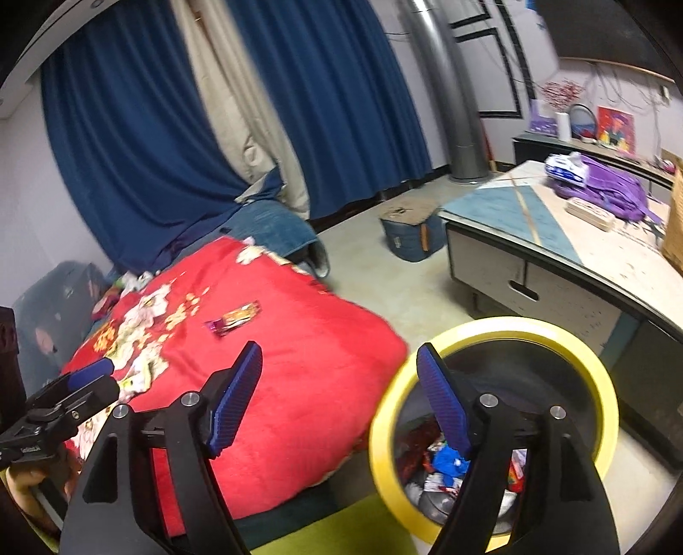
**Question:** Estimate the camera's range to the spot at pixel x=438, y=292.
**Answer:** I'd say 1081 millimeters.

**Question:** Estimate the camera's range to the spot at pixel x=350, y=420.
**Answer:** I'd say 214 millimeters.

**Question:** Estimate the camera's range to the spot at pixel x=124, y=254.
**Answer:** I'd say 1240 millimeters.

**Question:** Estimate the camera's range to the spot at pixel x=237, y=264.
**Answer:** I'd say 477 millimeters.

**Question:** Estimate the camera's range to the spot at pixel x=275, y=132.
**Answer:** I'd say 1507 millimeters.

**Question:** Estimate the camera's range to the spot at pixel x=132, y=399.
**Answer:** I'd say 272 millimeters.

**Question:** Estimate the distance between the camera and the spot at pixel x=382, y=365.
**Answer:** The depth is 247 millimeters.

